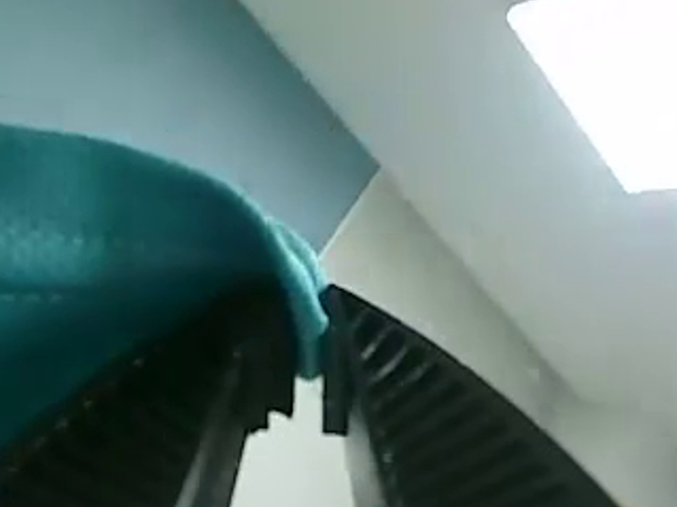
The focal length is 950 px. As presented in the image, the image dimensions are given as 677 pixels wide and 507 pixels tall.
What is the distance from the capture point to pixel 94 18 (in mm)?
2980

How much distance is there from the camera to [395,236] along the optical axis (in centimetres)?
377.6

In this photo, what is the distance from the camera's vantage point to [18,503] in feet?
0.306

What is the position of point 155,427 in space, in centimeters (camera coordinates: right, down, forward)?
(-2.0, 1.9, 10.5)

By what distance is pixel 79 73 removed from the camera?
2968mm

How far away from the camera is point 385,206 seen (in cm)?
373.3

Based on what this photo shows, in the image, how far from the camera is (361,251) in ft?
12.074

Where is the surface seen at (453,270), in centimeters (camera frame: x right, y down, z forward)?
(47.6, 7.0, 398.1)

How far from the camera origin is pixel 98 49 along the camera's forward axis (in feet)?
9.843

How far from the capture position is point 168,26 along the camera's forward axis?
3141 millimetres

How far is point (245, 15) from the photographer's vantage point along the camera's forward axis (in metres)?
3.304
